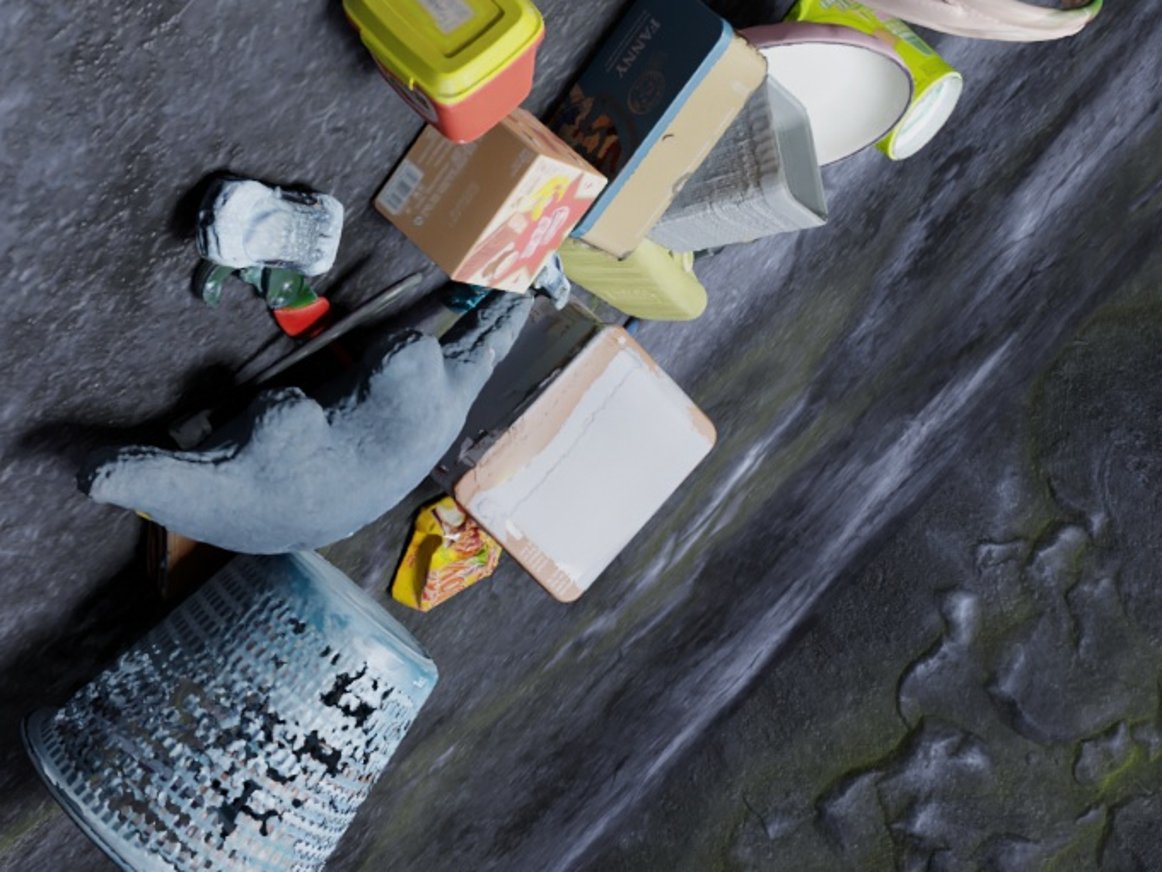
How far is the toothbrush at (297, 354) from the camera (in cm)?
95.8
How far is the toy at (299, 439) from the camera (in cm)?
97.4
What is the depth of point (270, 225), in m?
0.838
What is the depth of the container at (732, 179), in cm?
106.8
